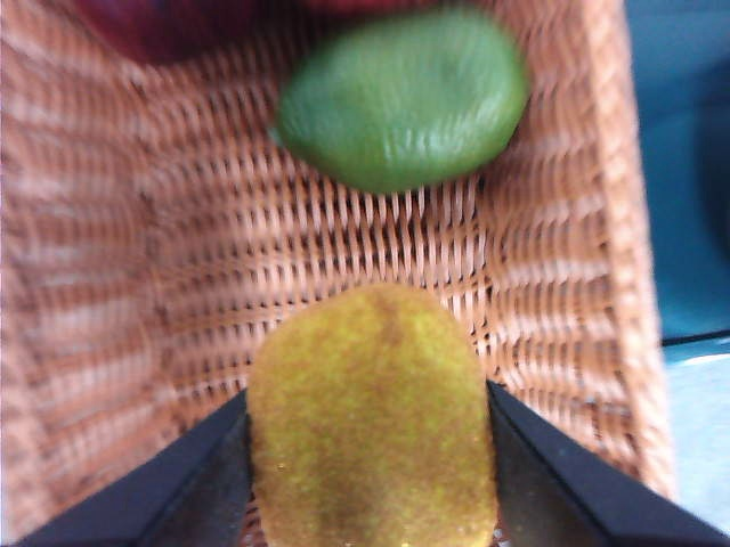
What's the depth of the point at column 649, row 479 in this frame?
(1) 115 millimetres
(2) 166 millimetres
2
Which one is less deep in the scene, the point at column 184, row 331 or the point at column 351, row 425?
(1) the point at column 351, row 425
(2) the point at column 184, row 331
1
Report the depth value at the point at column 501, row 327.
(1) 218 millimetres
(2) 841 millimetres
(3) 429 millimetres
1
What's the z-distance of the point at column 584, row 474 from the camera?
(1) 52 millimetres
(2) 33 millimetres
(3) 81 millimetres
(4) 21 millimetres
3
